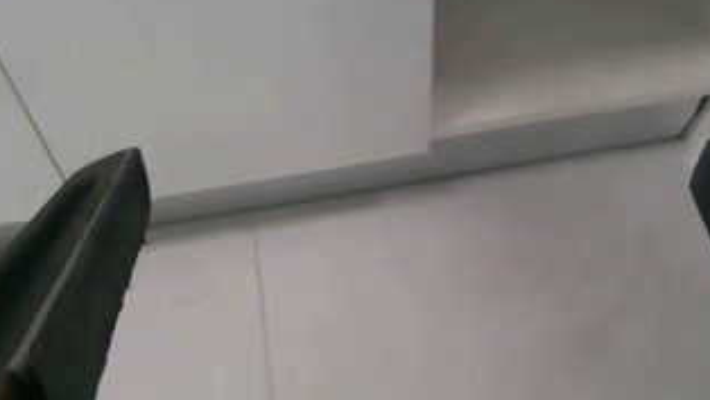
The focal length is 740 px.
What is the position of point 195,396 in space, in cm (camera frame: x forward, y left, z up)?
(79.5, 17.0, -20.9)

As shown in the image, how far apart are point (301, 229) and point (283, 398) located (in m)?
0.223

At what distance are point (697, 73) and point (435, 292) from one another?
0.414 metres

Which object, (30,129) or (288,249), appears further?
(288,249)

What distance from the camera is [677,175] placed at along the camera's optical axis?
3.115ft

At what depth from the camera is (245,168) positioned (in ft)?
2.676

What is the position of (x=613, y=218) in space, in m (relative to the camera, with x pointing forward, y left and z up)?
(0.918, -0.321, -0.022)

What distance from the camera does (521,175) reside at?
96.5cm

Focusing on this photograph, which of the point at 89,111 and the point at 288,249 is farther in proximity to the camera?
the point at 288,249

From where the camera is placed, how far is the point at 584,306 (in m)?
0.840

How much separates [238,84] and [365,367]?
1.074ft

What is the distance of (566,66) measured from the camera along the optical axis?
0.905m

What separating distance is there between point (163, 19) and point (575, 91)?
48.6 cm

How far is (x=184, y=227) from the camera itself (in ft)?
3.072

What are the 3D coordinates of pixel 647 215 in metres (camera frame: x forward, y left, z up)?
(0.920, -0.364, -0.019)

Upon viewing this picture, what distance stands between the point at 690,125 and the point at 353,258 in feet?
1.620

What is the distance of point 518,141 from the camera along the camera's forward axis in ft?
3.106

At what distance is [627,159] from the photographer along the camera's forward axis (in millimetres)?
978

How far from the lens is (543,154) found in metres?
0.977

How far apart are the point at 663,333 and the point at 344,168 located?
1.356 feet
